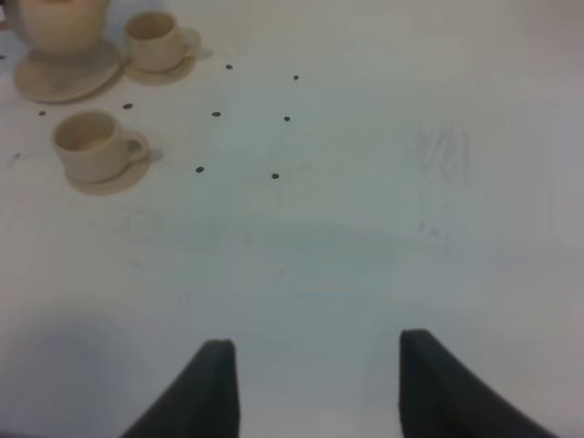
Which is nearer to us in this shot, the point at (360, 369) or the point at (29, 36)? Answer: The point at (360, 369)
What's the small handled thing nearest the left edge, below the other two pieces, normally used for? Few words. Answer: drinking hot drinks
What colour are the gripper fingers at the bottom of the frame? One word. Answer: Black
I want to know how far the spot at (57, 22) is from the camera. Report lengths in millimetres. Answer: Around 469 millimeters
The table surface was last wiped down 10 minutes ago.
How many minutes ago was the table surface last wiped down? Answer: It was last wiped down 10 minutes ago.
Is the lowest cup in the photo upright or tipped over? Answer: It's upright on its saucer.
